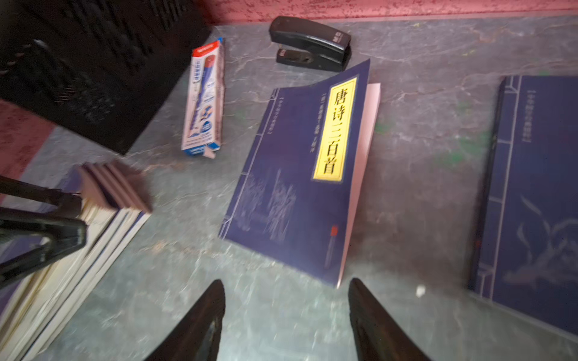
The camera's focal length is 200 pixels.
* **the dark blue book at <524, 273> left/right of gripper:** right
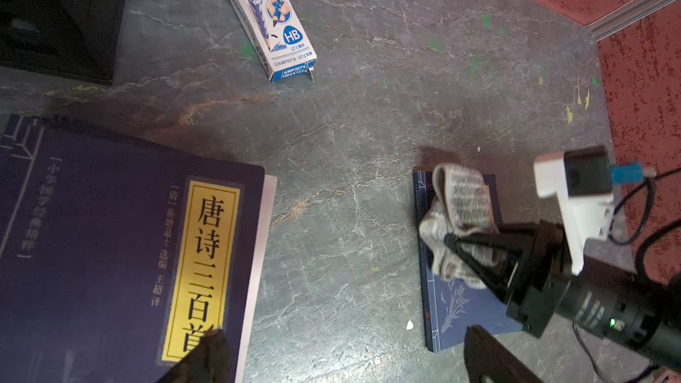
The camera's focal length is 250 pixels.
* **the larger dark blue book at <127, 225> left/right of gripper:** left
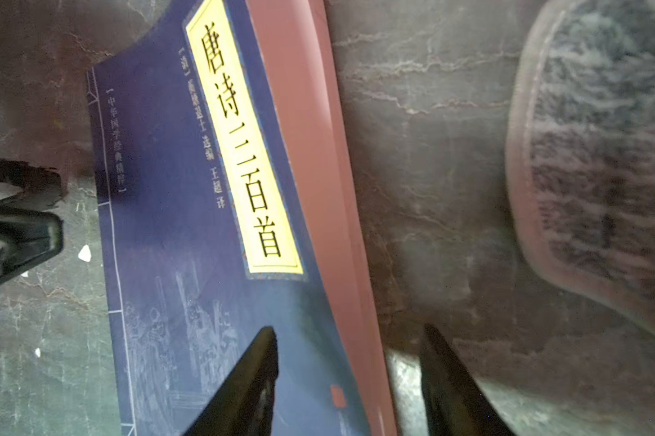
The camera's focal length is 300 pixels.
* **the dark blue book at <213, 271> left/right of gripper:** left
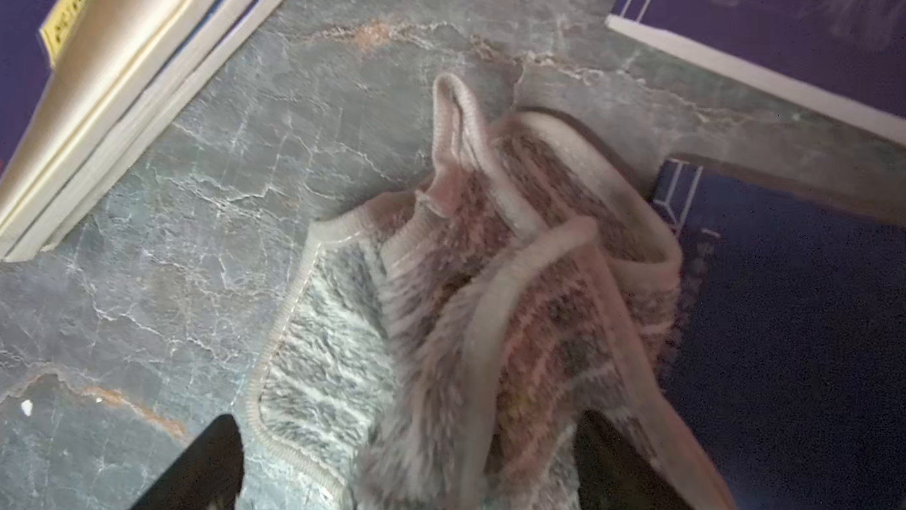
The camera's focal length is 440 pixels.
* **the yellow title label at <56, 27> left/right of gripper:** left
